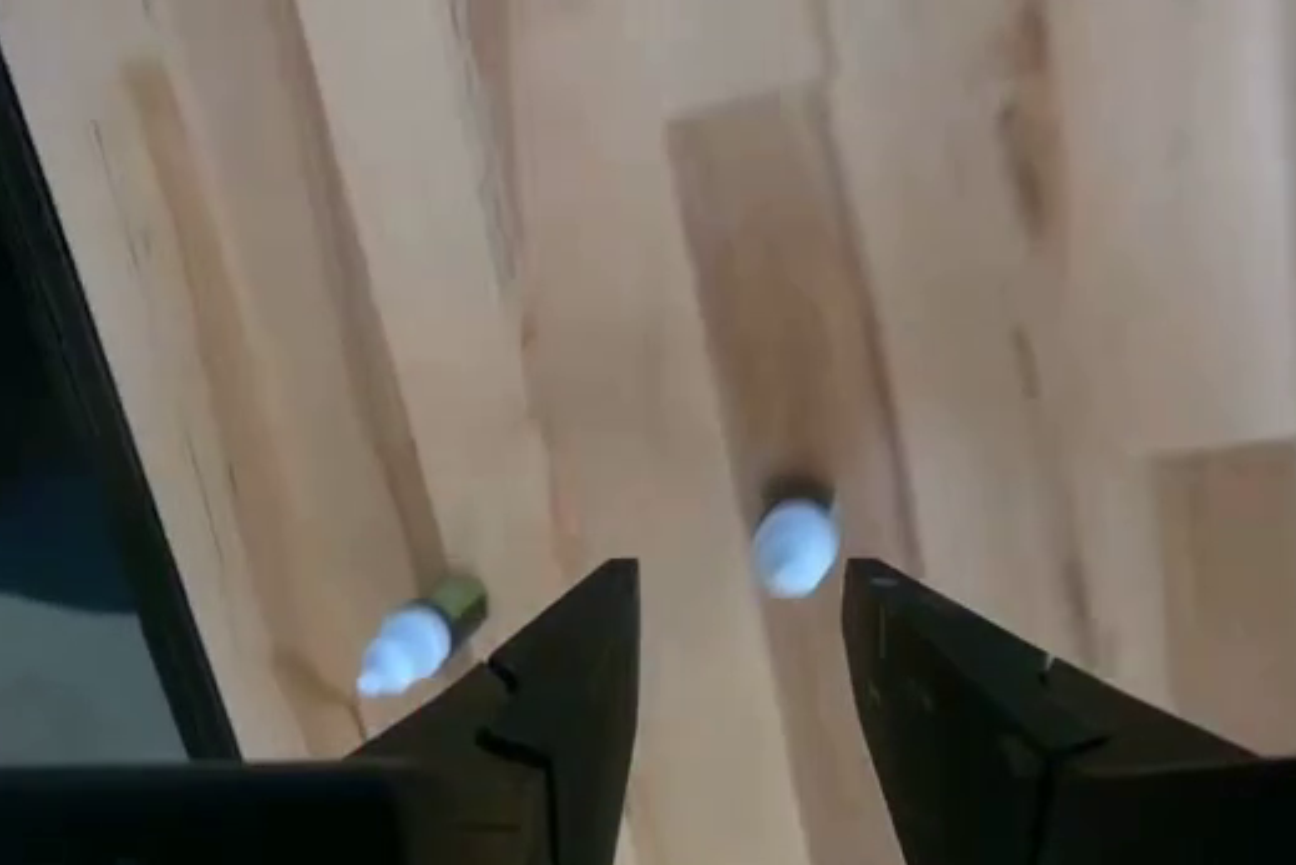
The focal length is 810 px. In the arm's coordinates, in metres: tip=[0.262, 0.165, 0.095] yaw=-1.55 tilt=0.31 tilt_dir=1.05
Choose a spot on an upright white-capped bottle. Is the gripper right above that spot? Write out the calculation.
Upright white-capped bottle: pixel (793, 542)
Where the gripper would land: (827, 445)
Error right in the image ≈ -0.004 m
Error up in the image ≈ -0.018 m
Image right, in the arm's axes = (cos(yaw), sin(yaw)) = (cos(-1.55), sin(-1.55)) = (0.021, -1.000)
Image up, in the arm's axes = (-sin(yaw), cos(yaw)) = (1.000, 0.021)
Move = error right × image right + error up × image up = -0.004 × (0.021, -1.000) + (-0.018) × (1.000, 0.021) = (-0.018, 0.004) m
Goal = tip + move = (0.262, 0.165) + (-0.018, 0.004) = (0.244, 0.169) m
Distance to move = √((-0.018)² + 0.004²) = 0.018 m
Lined up (within 0.02 m)? 0.018 < 0.02, so yes
